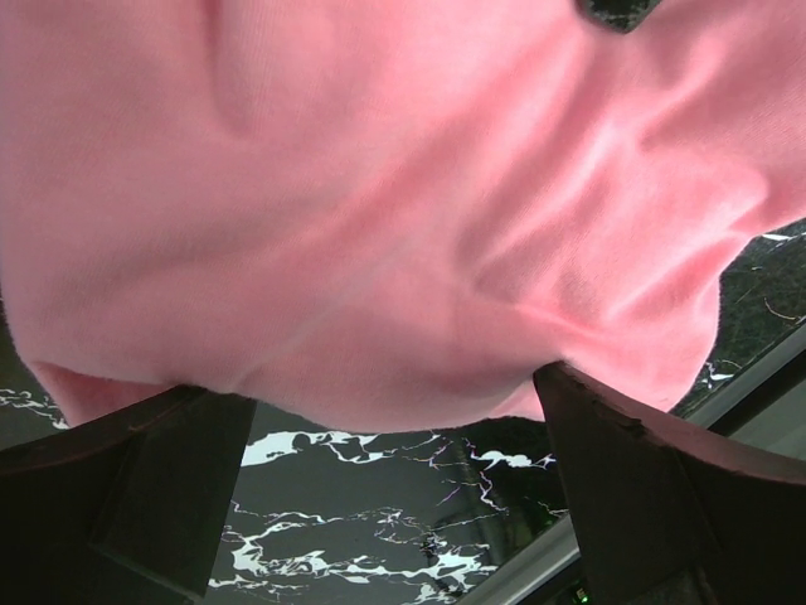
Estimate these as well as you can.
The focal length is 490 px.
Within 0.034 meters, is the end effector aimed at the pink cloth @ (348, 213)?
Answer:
no
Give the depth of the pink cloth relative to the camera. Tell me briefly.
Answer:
Somewhere near 0.126 meters.
